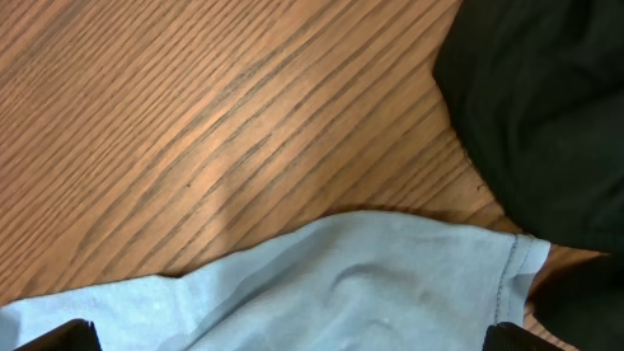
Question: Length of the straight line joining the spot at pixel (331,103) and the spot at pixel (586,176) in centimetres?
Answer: 12.0 cm

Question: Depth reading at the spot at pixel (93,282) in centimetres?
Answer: 21.7 cm

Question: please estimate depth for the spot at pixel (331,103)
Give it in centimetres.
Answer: 20.9 cm

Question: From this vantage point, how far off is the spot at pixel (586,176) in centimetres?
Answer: 19.0 cm

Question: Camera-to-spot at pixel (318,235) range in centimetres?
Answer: 21.3 cm

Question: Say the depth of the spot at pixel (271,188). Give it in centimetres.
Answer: 21.3 cm

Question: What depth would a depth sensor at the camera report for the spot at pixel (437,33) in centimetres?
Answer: 20.7 cm

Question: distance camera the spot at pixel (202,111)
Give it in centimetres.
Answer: 20.9 cm

